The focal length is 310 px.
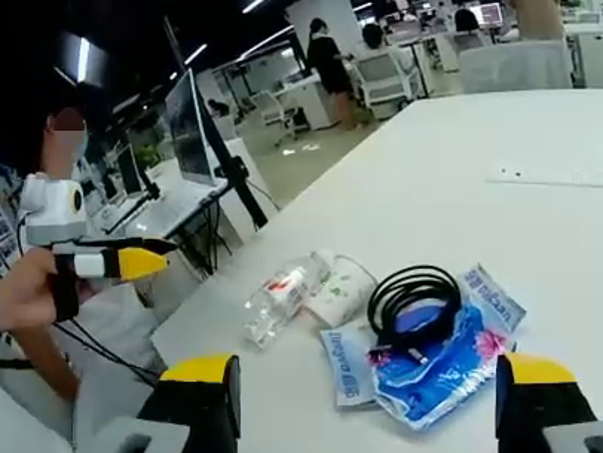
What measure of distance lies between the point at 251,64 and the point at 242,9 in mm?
1052

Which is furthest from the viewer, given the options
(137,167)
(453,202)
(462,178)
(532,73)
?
(137,167)

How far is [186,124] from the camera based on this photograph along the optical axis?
65.7cm

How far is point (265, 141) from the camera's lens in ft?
15.902

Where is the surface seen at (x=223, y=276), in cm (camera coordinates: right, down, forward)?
(-16.2, 10.3, 62.9)

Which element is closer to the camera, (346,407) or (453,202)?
(346,407)

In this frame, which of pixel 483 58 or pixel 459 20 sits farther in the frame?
pixel 459 20

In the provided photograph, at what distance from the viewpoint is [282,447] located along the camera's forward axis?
0.898 ft

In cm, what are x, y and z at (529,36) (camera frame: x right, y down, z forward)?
(178.1, -158.6, 170.6)

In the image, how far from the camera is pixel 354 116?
12.610ft

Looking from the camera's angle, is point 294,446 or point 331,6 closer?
point 294,446

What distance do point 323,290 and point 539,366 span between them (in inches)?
12.09

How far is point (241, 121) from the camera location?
5.051 meters

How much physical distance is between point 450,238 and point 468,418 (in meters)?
0.271

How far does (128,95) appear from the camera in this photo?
179.07 inches

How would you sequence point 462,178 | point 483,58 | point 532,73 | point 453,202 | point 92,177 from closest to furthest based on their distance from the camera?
1. point 453,202
2. point 462,178
3. point 532,73
4. point 483,58
5. point 92,177

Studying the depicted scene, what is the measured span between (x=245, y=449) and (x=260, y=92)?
5056 millimetres

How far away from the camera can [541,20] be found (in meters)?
1.514

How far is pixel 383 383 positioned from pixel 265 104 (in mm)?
5027

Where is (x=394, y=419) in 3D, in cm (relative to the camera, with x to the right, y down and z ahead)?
(8.1, 18.7, 25.1)

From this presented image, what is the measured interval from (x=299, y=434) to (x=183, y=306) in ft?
1.319

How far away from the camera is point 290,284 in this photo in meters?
0.420

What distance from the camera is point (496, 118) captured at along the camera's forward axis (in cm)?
69.5
